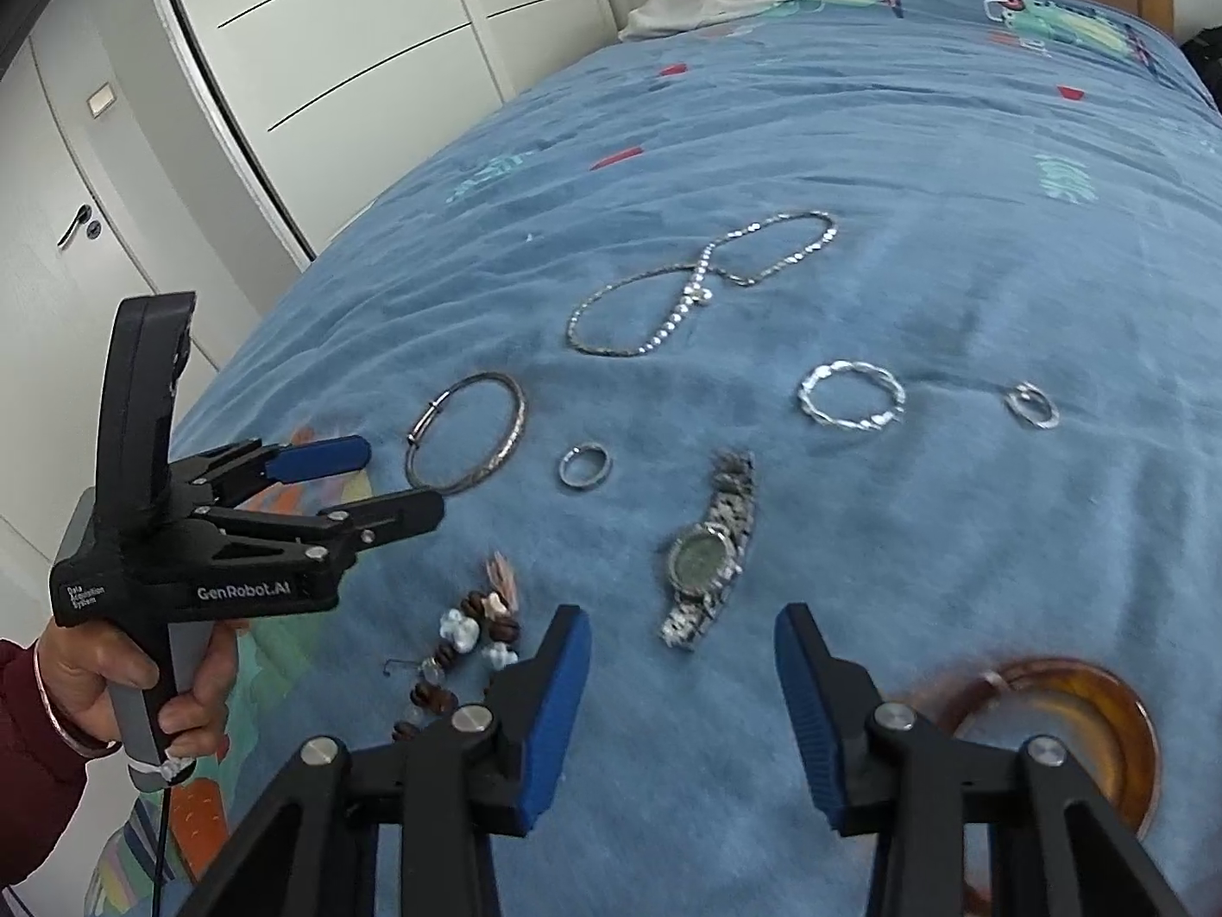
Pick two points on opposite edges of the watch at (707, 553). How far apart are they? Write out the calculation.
Physical size ≈ 6.5 cm
Opposite edges: (662, 639), (753, 468)
Size in pixels = √((753 − 662)² + (639 − 468)²) = 194 px
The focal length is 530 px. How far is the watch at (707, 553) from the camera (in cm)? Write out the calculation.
Distance from the camera = focal length × physical size ÷ size in pixels = 530 × 6.5 ÷ 194 = 17.8 cm
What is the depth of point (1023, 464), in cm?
15.3
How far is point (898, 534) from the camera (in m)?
0.15
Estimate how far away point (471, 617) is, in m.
0.18
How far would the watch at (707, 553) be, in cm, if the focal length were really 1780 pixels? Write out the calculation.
Distance from the camera = focal length × physical size ÷ size in pixels = 1780 × 6.5 ÷ 194 = 59.6 cm
